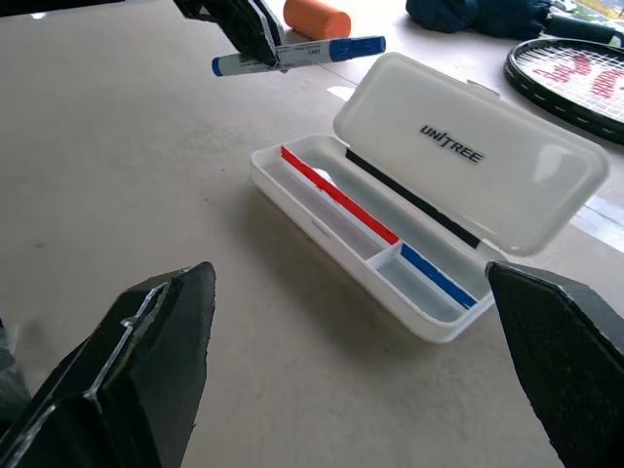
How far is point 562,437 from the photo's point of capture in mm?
71

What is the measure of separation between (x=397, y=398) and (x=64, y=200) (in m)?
0.260

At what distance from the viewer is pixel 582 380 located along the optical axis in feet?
0.216

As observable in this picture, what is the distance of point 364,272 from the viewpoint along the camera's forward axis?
0.228m

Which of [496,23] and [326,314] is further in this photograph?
[496,23]

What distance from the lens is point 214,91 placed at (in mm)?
399

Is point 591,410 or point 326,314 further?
point 326,314

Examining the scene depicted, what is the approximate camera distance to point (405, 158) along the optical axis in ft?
0.961

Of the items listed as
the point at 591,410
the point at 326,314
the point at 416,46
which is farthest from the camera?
the point at 416,46

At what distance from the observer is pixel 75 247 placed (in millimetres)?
248

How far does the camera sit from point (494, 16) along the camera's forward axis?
0.581 meters

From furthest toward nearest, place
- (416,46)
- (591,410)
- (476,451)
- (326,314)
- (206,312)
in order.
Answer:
(416,46) → (326,314) → (476,451) → (206,312) → (591,410)

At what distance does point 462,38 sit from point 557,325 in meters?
0.629

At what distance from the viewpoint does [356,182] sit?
1.005 ft

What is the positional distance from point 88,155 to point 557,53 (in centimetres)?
61.2

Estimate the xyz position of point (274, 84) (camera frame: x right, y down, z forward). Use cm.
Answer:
(-3.6, -16.4, 41.6)

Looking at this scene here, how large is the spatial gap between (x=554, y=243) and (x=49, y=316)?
34.3cm

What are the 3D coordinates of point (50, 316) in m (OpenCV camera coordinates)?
(-0.146, 0.046, 0.214)

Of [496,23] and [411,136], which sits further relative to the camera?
[496,23]

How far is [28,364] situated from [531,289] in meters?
0.230

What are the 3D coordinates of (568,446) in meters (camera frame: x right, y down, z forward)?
(0.048, 0.039, 0.070)

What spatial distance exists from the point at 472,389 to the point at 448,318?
40 mm

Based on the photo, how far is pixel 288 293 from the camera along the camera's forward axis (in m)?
0.233
